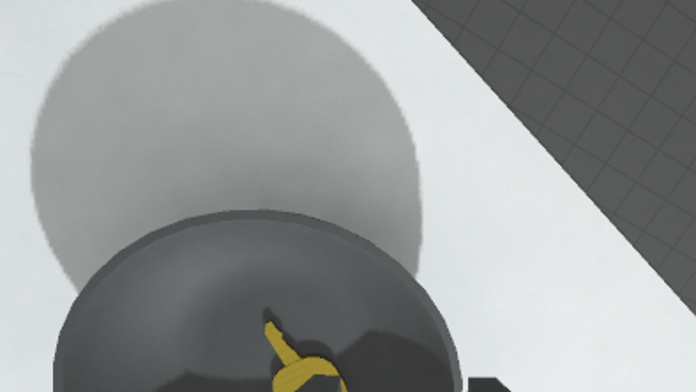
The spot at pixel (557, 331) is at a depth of twenty-two centimetres.
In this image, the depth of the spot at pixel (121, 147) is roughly twenty-one centimetres.
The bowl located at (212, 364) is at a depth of twenty-three centimetres.
